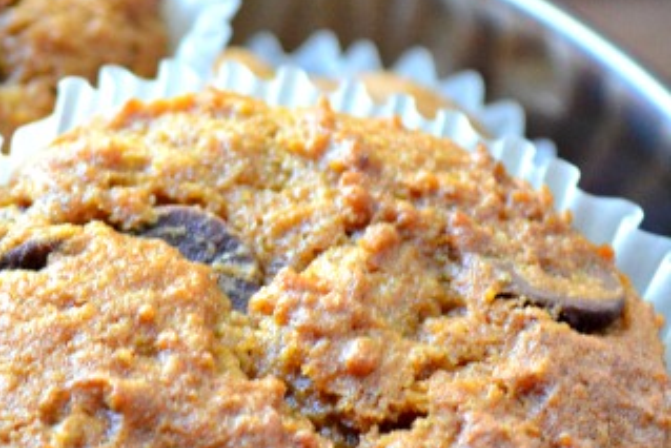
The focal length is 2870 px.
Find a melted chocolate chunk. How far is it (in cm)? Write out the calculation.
Pixel: (568, 293)
Opposite edges: (501, 276), (625, 306)
Size in pixels = √((625 − 501)² + (306 − 276)²) = 128 px
True size ≈ 1.0 cm
Depth = focal length × true size / size in pixels = 2870 × 1.0 / 128 = 22.4 cm
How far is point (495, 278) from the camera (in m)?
0.232
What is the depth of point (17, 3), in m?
0.271
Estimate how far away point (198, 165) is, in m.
0.238
